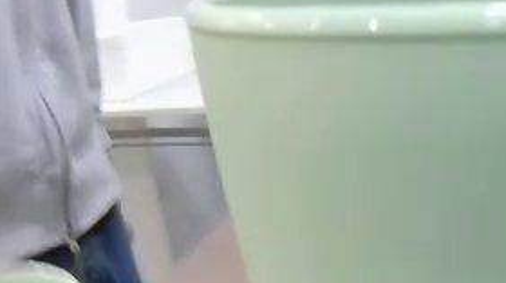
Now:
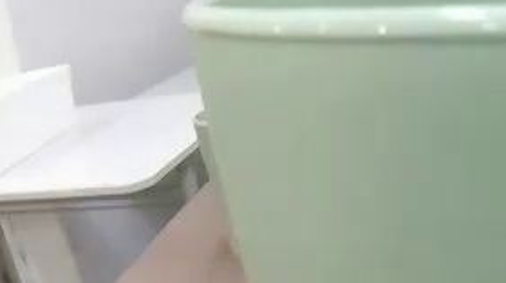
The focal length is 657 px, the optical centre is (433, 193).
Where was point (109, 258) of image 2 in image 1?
[189, 210]
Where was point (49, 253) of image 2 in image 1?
[136, 197]
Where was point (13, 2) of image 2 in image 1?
out of view
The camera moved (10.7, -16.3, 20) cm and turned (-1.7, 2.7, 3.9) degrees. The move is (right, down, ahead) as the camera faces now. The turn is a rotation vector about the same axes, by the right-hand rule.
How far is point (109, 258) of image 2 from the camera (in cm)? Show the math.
In image 1: (189, 210)
Lens distortion: too large to triangulate
Depth ≈ 202.5 cm
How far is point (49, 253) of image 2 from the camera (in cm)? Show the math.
In image 1: (136, 197)
Lens distortion: too large to triangulate
Depth ≈ 182.3 cm
